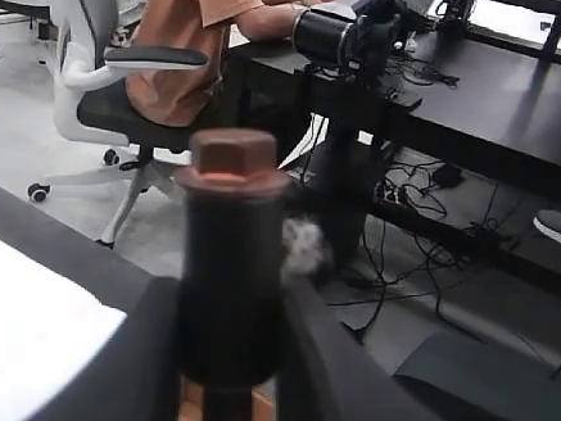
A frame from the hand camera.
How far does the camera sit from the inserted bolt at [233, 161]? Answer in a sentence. The inserted bolt at [233, 161] sits about 0.11 metres away.
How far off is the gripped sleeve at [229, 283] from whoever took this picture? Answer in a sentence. The depth is 0.11 metres.
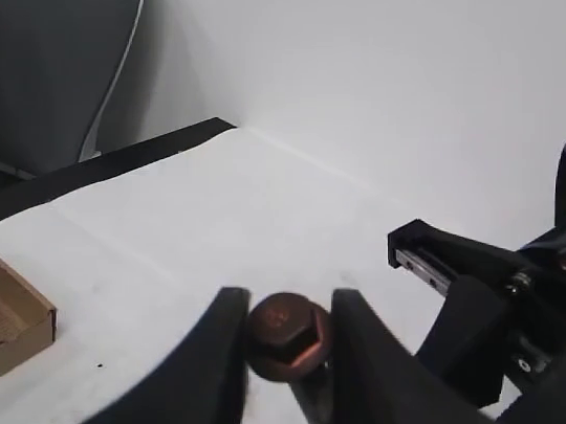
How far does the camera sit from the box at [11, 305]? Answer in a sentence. The box at [11, 305] sits about 0.49 metres away.
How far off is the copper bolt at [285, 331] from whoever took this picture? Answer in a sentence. The depth is 0.11 metres.
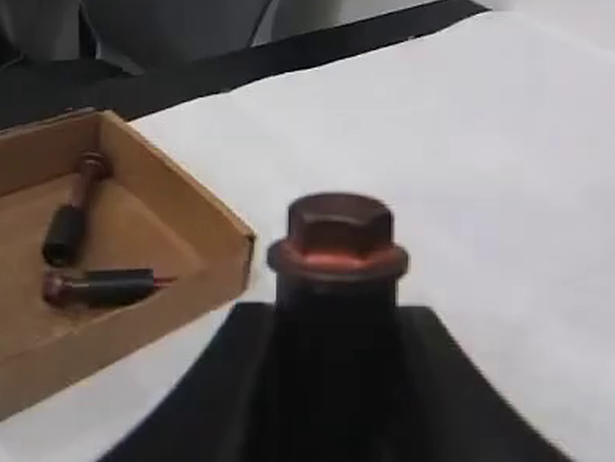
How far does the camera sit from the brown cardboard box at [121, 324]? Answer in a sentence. The brown cardboard box at [121, 324] sits about 0.38 metres away.
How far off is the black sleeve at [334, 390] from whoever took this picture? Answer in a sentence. The depth is 0.11 metres.
